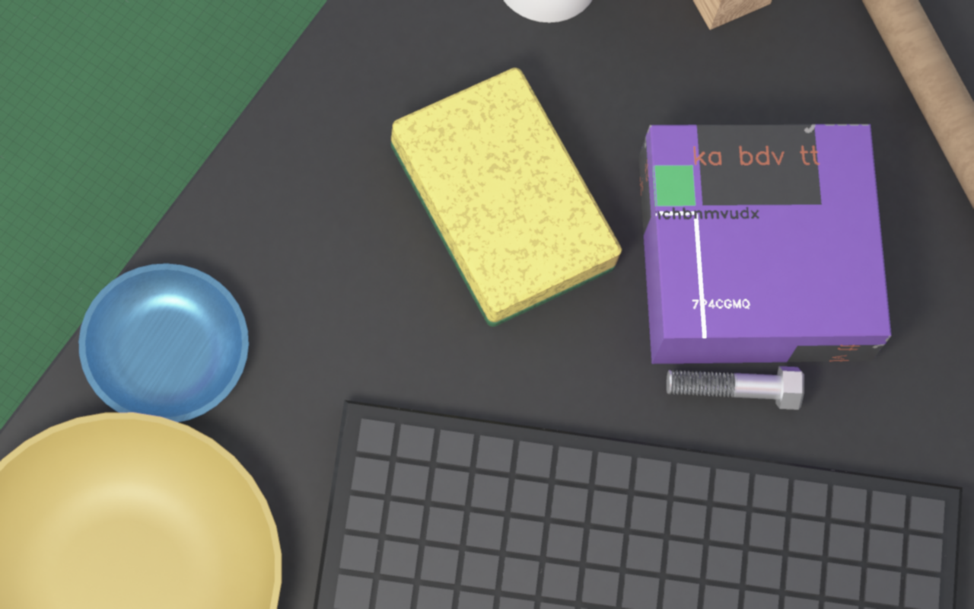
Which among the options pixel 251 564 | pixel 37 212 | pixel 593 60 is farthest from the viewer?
pixel 37 212

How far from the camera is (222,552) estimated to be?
1109mm

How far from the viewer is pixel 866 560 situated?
1127 millimetres

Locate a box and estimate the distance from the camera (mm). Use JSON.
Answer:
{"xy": [762, 243], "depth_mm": 1146}

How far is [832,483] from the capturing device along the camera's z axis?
3.733 ft

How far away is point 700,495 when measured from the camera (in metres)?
1.13

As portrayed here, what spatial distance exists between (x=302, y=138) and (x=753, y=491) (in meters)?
0.28

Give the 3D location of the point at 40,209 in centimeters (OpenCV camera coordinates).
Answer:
(-37.5, -8.0, 199.5)

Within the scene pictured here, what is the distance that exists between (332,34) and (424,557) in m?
0.28

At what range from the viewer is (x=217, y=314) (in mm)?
1146

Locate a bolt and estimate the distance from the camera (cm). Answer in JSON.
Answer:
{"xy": [743, 385], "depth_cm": 115.0}

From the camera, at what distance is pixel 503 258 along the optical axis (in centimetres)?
114.9

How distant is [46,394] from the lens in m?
1.14

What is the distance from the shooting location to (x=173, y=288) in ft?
3.77

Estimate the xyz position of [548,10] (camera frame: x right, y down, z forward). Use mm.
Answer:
(31, -149, 1204)

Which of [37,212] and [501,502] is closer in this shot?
[501,502]

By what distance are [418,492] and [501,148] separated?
177mm

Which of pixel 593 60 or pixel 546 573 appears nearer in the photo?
pixel 546 573

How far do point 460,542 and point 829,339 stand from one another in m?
0.20
